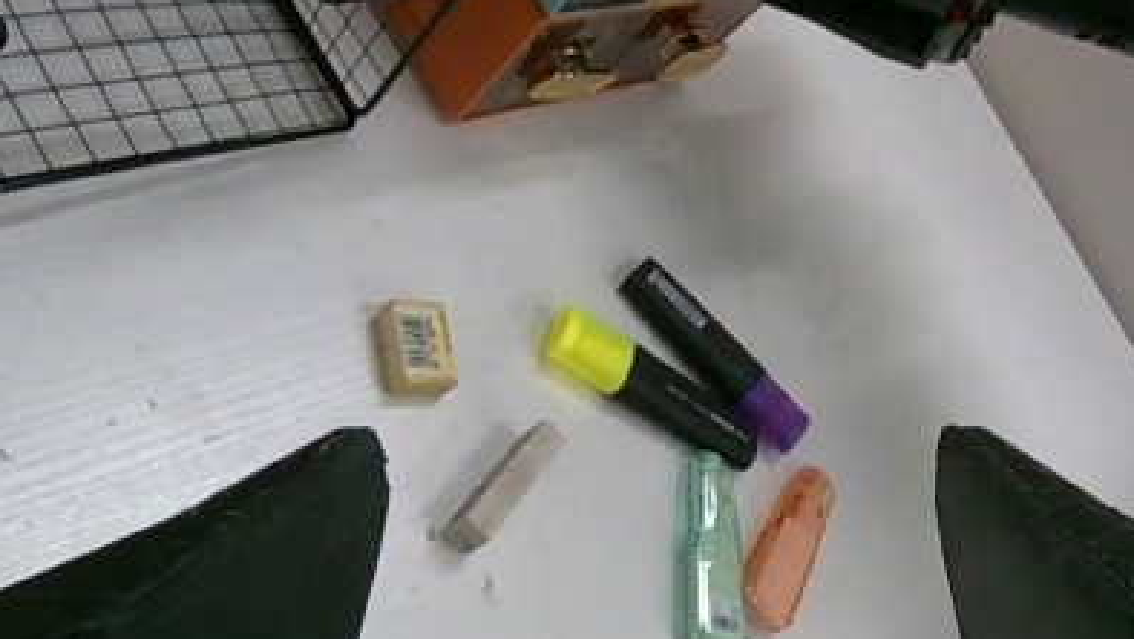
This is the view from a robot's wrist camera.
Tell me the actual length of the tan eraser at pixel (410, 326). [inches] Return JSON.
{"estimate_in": 1.4}
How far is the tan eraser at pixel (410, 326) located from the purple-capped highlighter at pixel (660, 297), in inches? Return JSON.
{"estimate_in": 4.9}
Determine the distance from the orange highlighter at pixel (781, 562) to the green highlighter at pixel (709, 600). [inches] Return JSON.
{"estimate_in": 1.8}
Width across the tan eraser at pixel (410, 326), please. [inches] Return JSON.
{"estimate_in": 1.0}
